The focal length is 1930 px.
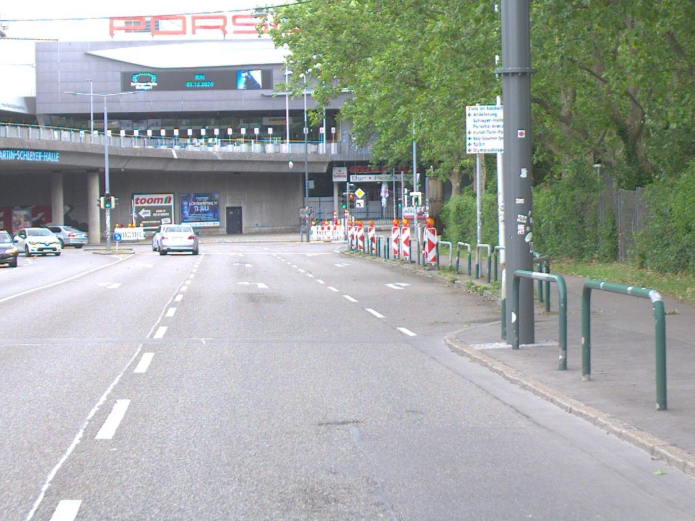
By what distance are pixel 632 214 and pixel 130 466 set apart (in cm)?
4005

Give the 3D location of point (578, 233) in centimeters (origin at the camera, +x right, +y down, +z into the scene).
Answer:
(693, -82, 5773)

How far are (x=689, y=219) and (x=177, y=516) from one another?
33695mm

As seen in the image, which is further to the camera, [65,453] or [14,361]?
[14,361]

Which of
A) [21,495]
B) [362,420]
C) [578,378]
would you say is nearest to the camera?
[21,495]

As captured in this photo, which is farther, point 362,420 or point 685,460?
point 362,420

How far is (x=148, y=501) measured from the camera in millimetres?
10658

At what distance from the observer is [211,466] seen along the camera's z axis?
40.1 ft

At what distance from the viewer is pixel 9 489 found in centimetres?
1107

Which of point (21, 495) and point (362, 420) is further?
point (362, 420)

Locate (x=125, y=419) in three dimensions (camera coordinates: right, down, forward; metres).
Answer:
(-1.74, 1.23, 15.09)

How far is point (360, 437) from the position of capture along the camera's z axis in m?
13.9

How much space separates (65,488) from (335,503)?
1.61 metres

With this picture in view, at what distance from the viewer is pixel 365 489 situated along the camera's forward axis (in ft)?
36.9

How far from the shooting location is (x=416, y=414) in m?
15.6

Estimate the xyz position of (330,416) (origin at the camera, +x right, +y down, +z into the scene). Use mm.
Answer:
(-137, 1238, 15342)

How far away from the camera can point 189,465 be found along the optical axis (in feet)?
40.1

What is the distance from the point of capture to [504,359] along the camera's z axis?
68.0ft

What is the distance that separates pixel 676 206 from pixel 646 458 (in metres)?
31.1

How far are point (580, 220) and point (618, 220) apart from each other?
4923 millimetres

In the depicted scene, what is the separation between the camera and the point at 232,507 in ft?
34.1

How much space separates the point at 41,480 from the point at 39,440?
6.54ft

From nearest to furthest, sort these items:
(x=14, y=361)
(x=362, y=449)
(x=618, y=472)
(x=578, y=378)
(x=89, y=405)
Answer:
(x=618, y=472), (x=362, y=449), (x=89, y=405), (x=578, y=378), (x=14, y=361)
